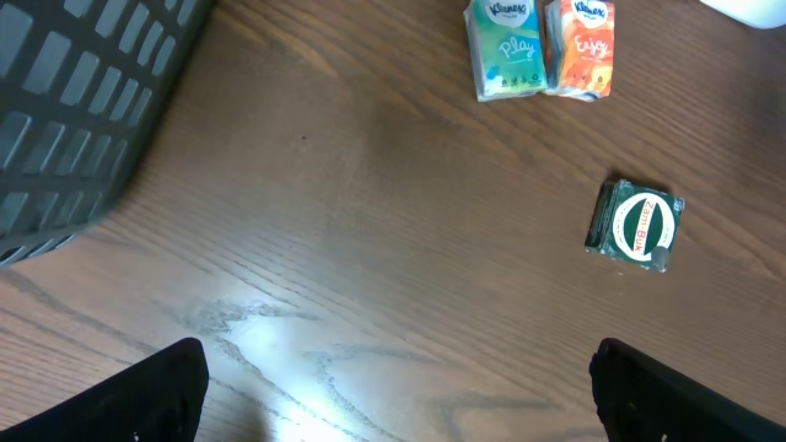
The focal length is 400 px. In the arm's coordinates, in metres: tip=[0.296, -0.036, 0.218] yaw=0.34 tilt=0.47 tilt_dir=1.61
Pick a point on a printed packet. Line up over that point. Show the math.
Printed packet: pixel (580, 19)
Spot straight below the gripper: (353, 260)
Gap right in the image ≈ 0.169 m
Gap up in the image ≈ 0.187 m
Image right, in the arm's axes = (cos(yaw), sin(yaw)) = (cos(0.34), sin(0.34)) = (0.943, 0.333)
Image up, in the arm's axes = (-sin(yaw), cos(yaw)) = (-0.333, 0.943)
Move = gap right * image right + gap up * image up = 0.169 * (0.943, 0.333) + 0.187 * (-0.333, 0.943) = (0.097, 0.233) m
Goal = tip + move = (0.296, -0.036) + (0.097, 0.233) = (0.393, 0.197) m
Distance to move = sqrt(0.097^2 + 0.233^2) = 0.252 m
Lined up to begin with (within 0.02 m)? 0.252 >= 0.02, so no
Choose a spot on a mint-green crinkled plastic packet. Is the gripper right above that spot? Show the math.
Mint-green crinkled plastic packet: pixel (504, 22)
Spot straight below the gripper: (353, 260)
Gap right in the image ≈ 0.110 m
Gap up in the image ≈ 0.183 m
Image right, in the arm's axes = (cos(yaw), sin(yaw)) = (cos(0.34), sin(0.34)) = (0.943, 0.333)
Image up, in the arm's axes = (-sin(yaw), cos(yaw)) = (-0.333, 0.943)
Move = gap right * image right + gap up * image up = 0.110 * (0.943, 0.333) + 0.183 * (-0.333, 0.943) = (0.043, 0.209) m
Goal = tip + move = (0.296, -0.036) + (0.043, 0.209) = (0.339, 0.173) m
Distance to move = sqrt(0.043^2 + 0.209^2) = 0.213 m
Lined up (within 0.02 m)? 0.213 >= 0.02, so no
